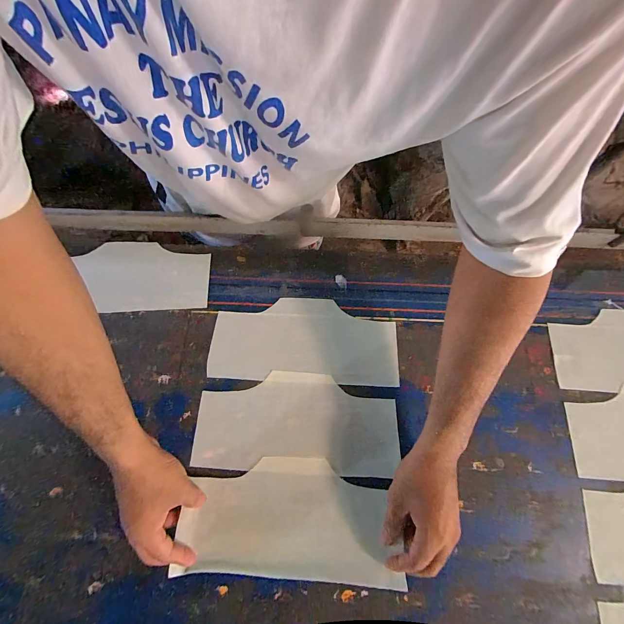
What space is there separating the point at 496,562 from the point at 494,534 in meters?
0.030

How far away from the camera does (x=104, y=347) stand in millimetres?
302

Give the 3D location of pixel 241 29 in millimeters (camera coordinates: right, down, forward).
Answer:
(-41, -164, 180)

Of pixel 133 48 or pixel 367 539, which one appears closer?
pixel 133 48

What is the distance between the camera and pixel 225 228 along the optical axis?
0.525 meters

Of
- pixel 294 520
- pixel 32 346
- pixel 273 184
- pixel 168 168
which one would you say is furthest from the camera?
pixel 294 520

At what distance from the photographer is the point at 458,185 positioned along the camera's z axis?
28.6 cm

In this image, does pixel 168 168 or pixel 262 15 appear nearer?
pixel 262 15

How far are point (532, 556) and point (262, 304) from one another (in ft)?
1.654

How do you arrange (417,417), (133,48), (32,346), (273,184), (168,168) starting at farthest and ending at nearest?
(417,417) > (273,184) > (168,168) > (32,346) > (133,48)

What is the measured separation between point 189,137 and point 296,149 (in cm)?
9.5

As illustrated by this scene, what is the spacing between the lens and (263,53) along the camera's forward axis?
0.192 metres

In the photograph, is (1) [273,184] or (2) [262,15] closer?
(2) [262,15]

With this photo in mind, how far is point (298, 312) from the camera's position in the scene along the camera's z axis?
497 mm

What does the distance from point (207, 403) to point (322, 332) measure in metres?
0.201

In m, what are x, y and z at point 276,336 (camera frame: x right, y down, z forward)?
(-0.056, 0.038, 0.482)

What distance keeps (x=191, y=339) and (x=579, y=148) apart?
48.8 centimetres

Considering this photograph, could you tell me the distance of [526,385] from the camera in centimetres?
46.8

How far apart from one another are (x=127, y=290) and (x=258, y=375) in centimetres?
25.2

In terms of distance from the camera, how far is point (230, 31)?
0.179 metres

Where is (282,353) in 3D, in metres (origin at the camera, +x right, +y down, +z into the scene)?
(-0.045, 0.064, 0.475)

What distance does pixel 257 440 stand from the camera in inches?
17.10

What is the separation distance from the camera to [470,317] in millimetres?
345
